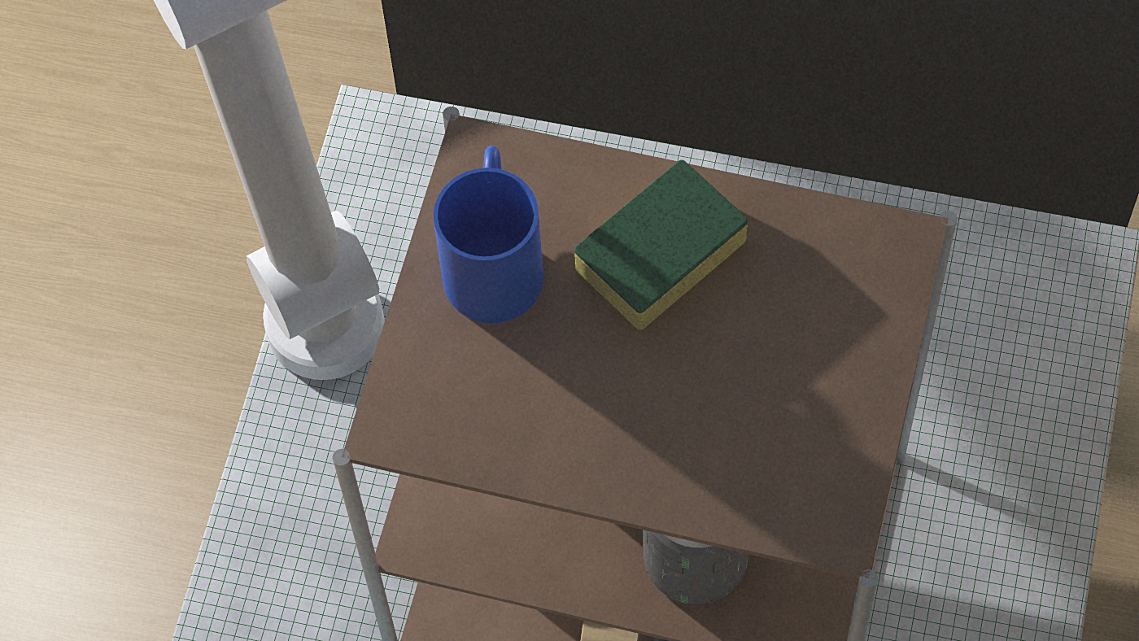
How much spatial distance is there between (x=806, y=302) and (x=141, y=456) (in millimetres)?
1343

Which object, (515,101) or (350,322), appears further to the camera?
(515,101)

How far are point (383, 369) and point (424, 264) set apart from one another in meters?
0.088

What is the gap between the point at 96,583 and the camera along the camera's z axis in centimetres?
299.3

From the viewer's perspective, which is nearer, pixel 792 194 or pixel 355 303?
pixel 792 194

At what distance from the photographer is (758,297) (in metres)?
1.907

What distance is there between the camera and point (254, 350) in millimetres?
3116

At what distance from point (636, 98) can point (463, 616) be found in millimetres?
680

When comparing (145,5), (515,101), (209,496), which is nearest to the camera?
(515,101)

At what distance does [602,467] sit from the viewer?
1852 millimetres

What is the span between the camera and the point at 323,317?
7.504 feet

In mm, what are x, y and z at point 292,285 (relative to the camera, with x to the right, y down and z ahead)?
(-235, -30, 2259)

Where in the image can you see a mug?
(489, 228)

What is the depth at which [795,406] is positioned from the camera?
1.869 meters

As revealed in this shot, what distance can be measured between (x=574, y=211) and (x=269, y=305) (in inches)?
18.07

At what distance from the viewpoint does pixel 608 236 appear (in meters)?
1.894

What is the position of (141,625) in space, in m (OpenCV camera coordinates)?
(-0.478, 0.341, 2.969)

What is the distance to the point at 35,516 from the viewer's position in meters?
3.031
